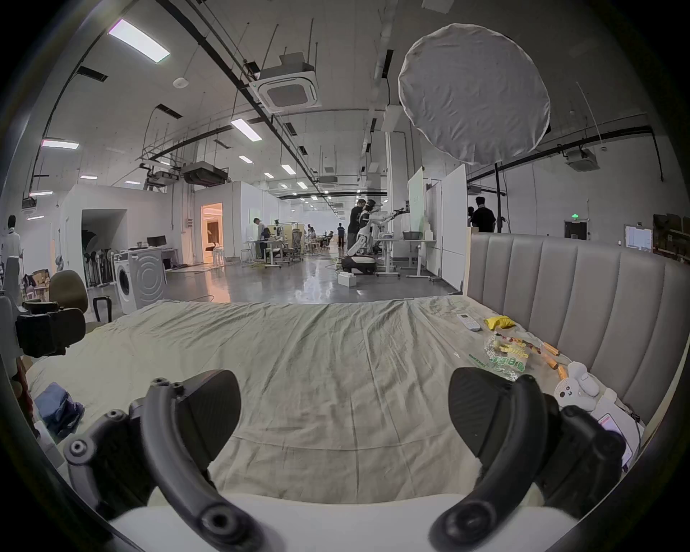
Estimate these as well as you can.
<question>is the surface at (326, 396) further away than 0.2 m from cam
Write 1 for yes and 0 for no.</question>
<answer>1</answer>
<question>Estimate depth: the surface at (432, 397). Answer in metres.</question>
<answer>Roughly 0.36 m.</answer>
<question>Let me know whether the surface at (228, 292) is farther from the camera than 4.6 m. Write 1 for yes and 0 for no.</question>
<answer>0</answer>
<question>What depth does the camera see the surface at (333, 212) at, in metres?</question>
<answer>About 7.31 m from the camera.</answer>
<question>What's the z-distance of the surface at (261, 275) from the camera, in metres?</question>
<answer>That's 4.40 m.</answer>
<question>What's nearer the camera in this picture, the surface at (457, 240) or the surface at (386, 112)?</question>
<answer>The surface at (457, 240) is nearer the lens.</answer>
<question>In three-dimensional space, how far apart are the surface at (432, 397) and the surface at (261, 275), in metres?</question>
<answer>Close to 4.56 m.</answer>
